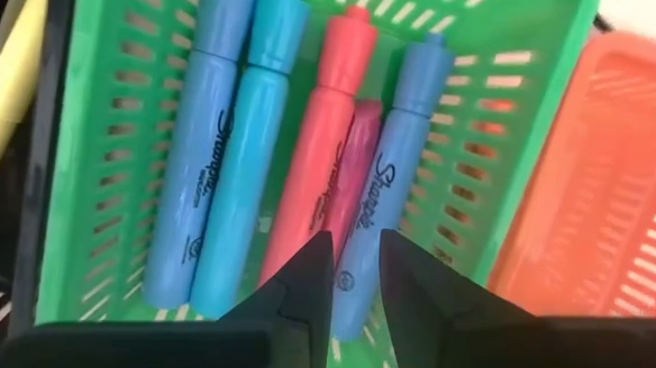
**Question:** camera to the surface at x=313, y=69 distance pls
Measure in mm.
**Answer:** Around 137 mm

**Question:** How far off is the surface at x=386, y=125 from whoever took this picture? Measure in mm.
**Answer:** Around 136 mm

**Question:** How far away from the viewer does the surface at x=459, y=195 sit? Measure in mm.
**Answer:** Around 119 mm

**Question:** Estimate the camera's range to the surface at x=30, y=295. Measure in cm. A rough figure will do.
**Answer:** Around 9 cm

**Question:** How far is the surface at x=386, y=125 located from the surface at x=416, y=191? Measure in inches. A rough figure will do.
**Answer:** Around 1 in

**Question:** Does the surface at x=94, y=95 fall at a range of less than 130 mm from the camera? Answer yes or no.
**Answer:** Yes

